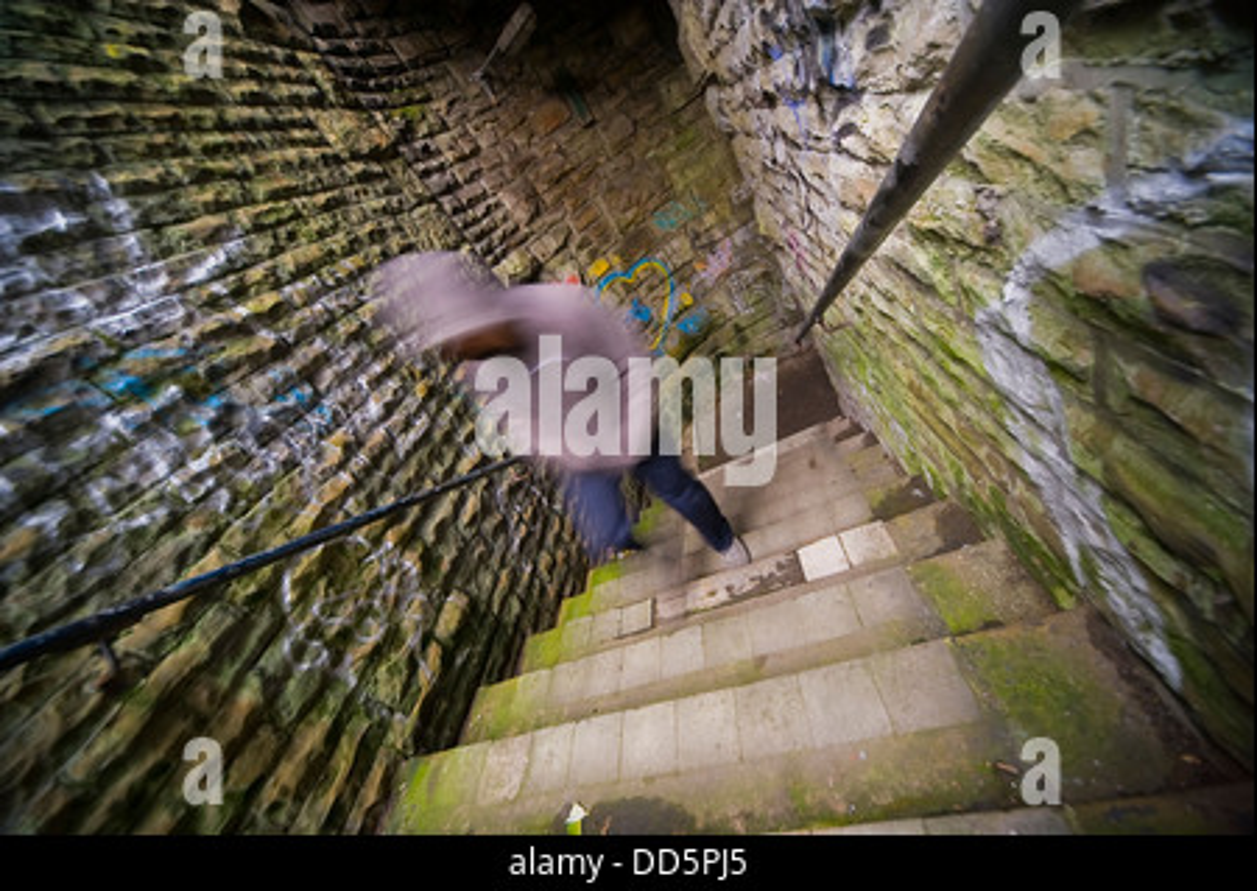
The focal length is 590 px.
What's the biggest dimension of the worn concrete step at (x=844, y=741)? 145.0 cm
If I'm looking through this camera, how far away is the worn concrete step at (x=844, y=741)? 110.9 cm
